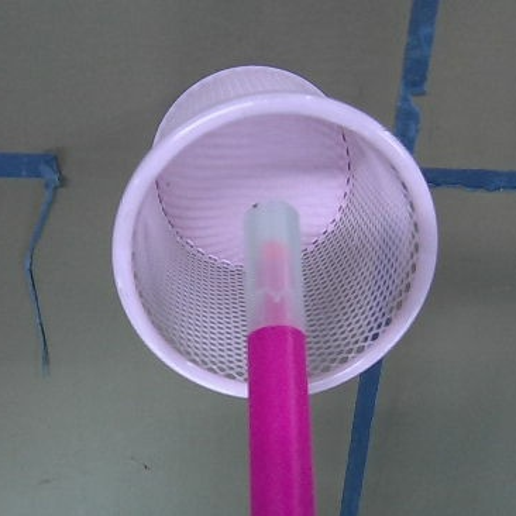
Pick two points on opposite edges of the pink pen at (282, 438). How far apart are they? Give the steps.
Actual span ≈ 1.5 cm
Edges: (250, 441), (312, 437)
Apparent span = √((312 - 250)² + (441 - 437)²) = 62 px
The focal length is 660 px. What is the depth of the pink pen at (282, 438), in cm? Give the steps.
Depth = focal length · actual span / apparent span = 660 · 1.5 / 62 = 16.0 cm
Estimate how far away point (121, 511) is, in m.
0.352
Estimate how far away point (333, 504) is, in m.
0.356
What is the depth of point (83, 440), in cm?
32.9
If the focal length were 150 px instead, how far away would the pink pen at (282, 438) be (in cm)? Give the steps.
Depth = focal length · actual span / apparent span = 150 · 1.5 / 62 = 3.6 cm
